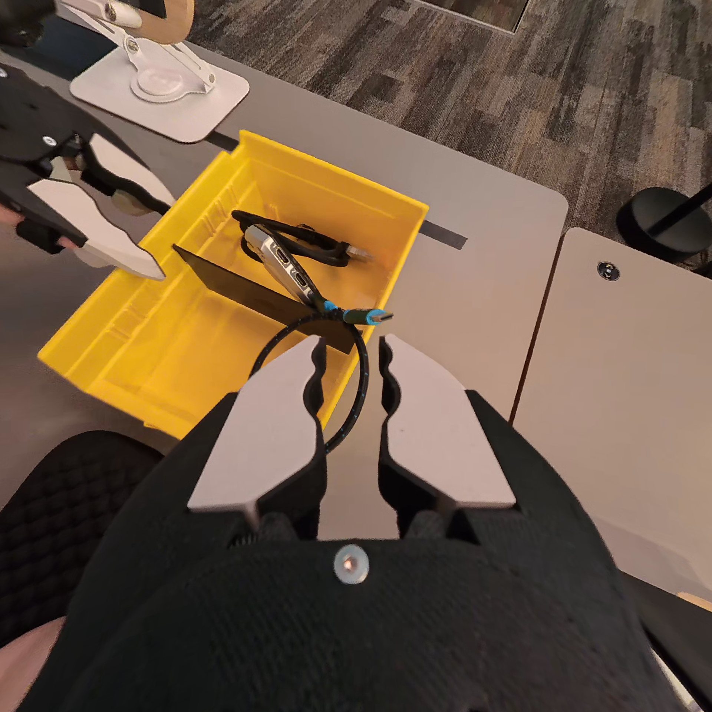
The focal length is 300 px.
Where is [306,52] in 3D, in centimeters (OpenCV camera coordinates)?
(-27.8, -170.2, 167.7)

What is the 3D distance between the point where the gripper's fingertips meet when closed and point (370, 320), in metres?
0.048

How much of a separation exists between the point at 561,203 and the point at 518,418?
340 millimetres

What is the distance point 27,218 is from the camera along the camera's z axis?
8.37 inches

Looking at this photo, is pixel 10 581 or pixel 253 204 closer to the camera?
pixel 10 581

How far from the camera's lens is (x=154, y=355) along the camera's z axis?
12.40 inches

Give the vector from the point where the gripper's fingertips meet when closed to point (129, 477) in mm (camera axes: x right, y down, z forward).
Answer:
(-204, 117, 127)

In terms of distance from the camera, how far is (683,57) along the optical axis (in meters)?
1.925

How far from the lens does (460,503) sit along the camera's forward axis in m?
0.064

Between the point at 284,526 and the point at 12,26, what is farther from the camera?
the point at 12,26

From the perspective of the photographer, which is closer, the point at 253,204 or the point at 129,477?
the point at 129,477

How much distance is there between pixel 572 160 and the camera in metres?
1.528

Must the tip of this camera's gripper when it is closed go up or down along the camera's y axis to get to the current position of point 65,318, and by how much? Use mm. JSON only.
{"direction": "up", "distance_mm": 35}

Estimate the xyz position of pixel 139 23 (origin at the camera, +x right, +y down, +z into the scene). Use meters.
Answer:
(-0.221, -0.341, 0.306)

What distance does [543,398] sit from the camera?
37.7 cm

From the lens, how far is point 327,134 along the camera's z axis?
460mm

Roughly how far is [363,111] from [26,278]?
173.3 cm

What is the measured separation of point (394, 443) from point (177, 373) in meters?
0.317

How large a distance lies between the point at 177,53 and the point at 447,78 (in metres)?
1.892

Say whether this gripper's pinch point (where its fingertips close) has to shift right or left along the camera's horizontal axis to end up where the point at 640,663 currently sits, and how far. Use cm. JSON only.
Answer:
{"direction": "right", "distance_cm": 4.3}

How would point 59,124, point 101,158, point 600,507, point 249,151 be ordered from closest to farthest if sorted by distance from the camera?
point 59,124 < point 101,158 < point 249,151 < point 600,507

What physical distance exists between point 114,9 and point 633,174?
2.140 metres

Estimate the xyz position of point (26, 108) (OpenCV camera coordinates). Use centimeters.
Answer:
(-22.2, -16.7, 20.1)

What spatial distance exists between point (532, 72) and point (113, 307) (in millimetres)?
2544

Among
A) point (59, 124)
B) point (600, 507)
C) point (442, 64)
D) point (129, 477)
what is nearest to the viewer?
point (59, 124)

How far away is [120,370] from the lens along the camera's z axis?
28.3 cm

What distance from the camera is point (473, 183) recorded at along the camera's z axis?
1.478 feet
